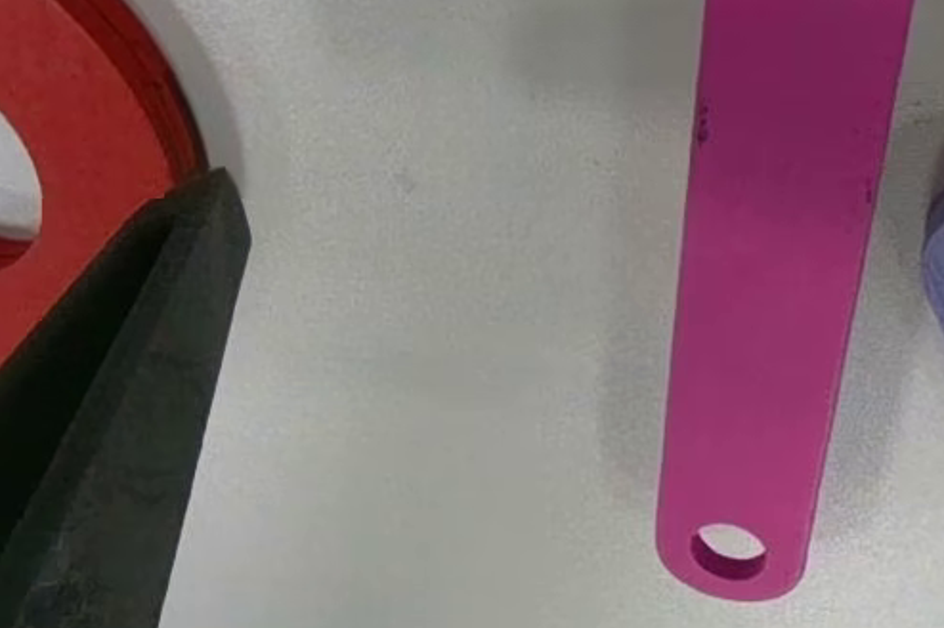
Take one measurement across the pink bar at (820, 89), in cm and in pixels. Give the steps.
Real size ≈ 2.0 cm
Edges: (698, 78), (895, 97)
Apparent size = √((895 - 698)² + (97 - 78)²) = 198 px
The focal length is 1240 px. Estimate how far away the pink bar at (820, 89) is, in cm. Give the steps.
Distance = focal length · real size / apparent size = 1240 · 2.0 / 198 = 12.5 cm
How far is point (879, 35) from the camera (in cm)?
11.8
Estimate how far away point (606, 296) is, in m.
0.156
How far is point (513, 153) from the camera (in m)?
0.148
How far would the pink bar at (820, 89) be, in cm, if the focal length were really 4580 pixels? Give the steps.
Distance = focal length · real size / apparent size = 4580 · 2.0 / 198 = 46.3 cm
